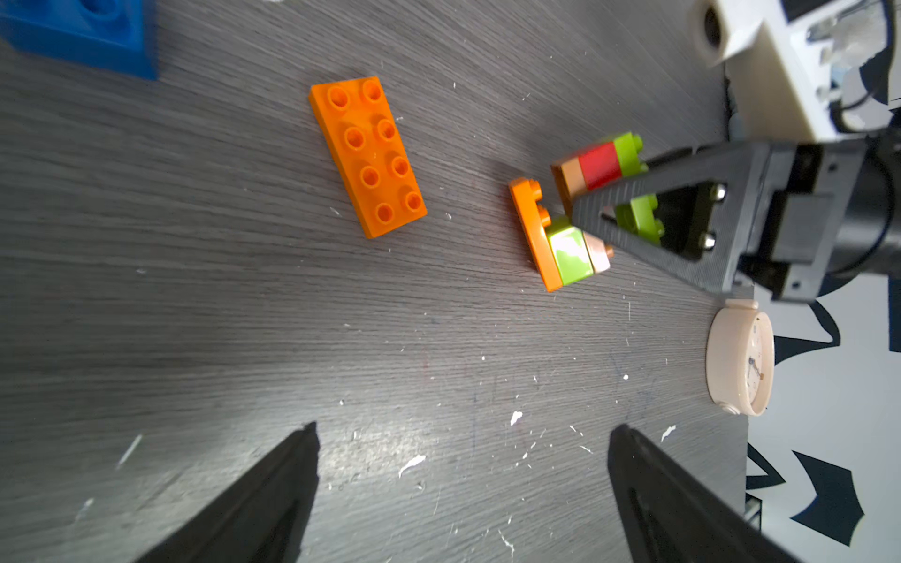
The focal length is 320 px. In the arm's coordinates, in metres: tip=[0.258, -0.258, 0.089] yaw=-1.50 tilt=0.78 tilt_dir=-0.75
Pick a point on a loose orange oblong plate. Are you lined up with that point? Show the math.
Loose orange oblong plate: at (368, 155)
Going straight down, the gripper lands at: (371, 385)
Offset right in the image ≈ -0.007 m
Offset up in the image ≈ 0.101 m
Image right, in the arm's axes = (cos(yaw), sin(yaw)) = (cos(-1.50), sin(-1.50)) = (0.071, -0.997)
Image up, in the arm's axes = (-sin(yaw), cos(yaw)) = (0.997, 0.071)
Move = offset right × image right + offset up × image up = -0.007 × (0.071, -0.997) + 0.101 × (0.997, 0.071) = (0.100, 0.014) m
Goal = tip + move = (0.258, -0.258) + (0.100, 0.014) = (0.358, -0.244) m
Length of the move = √(0.100² + 0.014²) = 0.101 m
Lined up (within 0.02 m)? 0.101 ≥ 0.02, so no
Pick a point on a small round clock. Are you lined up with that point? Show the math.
Small round clock: at (741, 358)
Going straight down, the gripper lands at: (371, 385)
Offset right in the image ≈ 0.426 m
Offset up in the image ≈ -0.038 m (measured parallel to the ground, though from here the point appears above the landing spot)
Image right, in the arm's axes = (cos(yaw), sin(yaw)) = (cos(-1.50), sin(-1.50)) = (0.071, -0.997)
Image up, in the arm's axes = (-sin(yaw), cos(yaw)) = (0.997, 0.071)
Move = offset right × image right + offset up × image up = 0.426 × (0.071, -0.997) + (-0.038) × (0.997, 0.071) = (-0.008, -0.427) m
Goal = tip + move = (0.258, -0.258) + (-0.008, -0.427) = (0.250, -0.685) m
Length of the move = √((-0.008)² + (-0.427)²) = 0.427 m
Lined up (within 0.02 m)? 0.427 ≥ 0.02, so no
